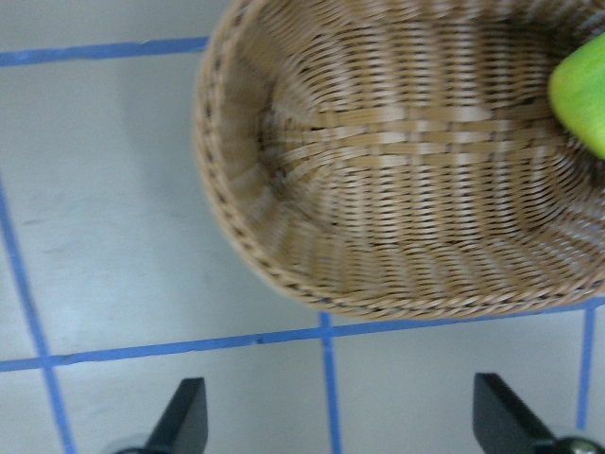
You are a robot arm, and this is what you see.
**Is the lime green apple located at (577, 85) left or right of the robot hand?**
right

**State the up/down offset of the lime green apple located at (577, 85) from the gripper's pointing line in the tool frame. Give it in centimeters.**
up 13.5 centimetres

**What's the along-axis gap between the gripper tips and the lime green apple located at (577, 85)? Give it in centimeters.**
about 13.9 centimetres

